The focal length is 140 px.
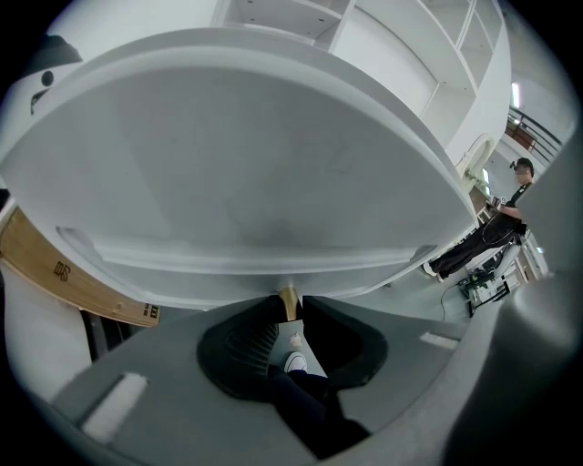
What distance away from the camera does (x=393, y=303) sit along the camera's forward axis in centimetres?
71.6

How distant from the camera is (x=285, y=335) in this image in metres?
0.531

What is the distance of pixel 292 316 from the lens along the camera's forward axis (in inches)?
3.74
